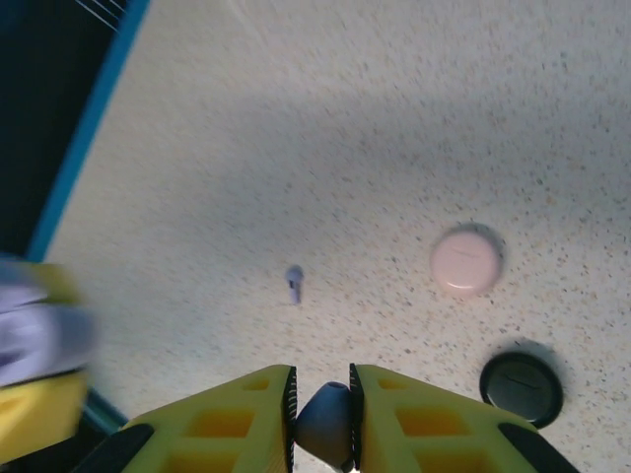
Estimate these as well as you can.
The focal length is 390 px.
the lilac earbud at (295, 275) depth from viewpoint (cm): 35.8
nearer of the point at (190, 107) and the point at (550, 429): point at (550, 429)
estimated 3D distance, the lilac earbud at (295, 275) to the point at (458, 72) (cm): 23.2
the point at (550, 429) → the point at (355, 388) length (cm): 23.7
